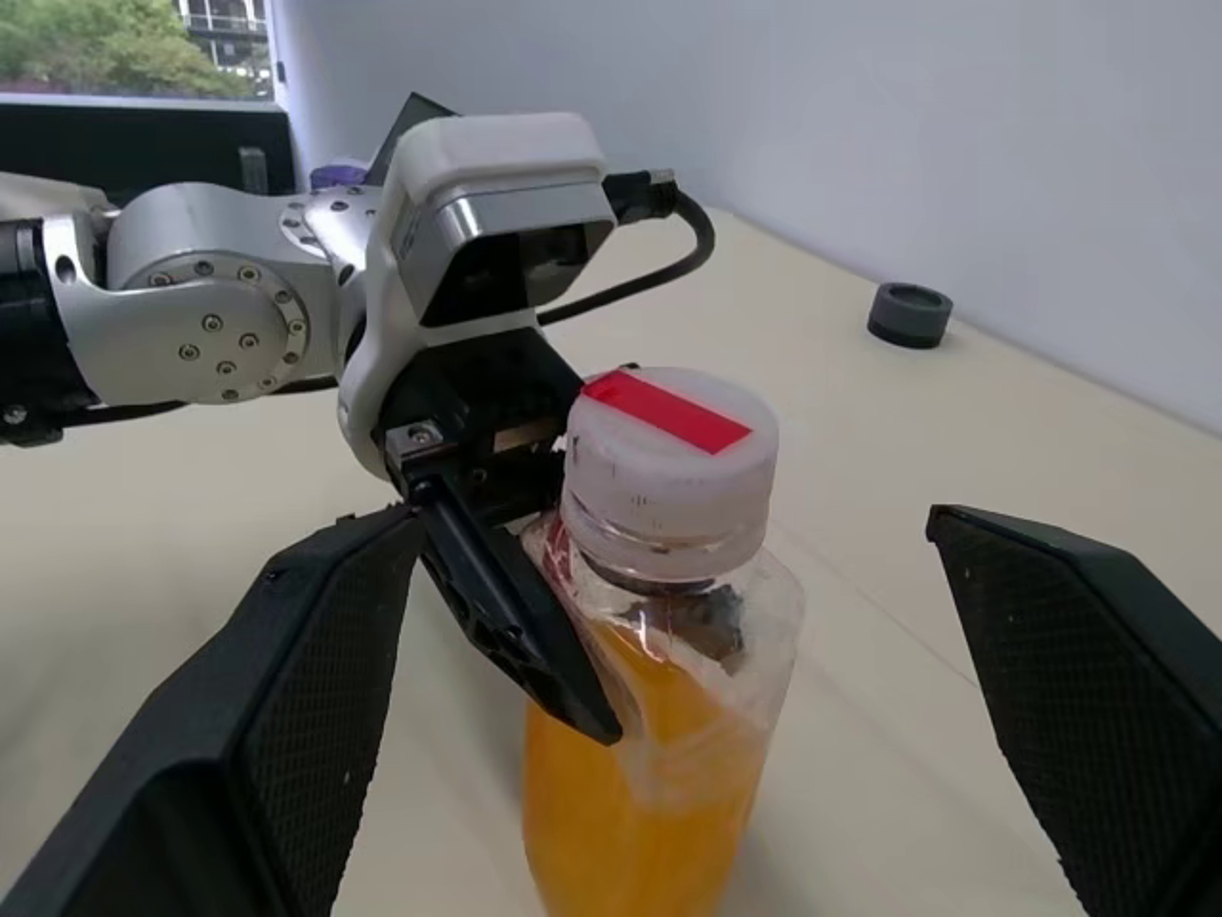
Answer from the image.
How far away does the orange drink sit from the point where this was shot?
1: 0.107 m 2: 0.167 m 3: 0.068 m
2: 0.167 m
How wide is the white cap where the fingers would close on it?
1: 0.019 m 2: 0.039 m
2: 0.039 m
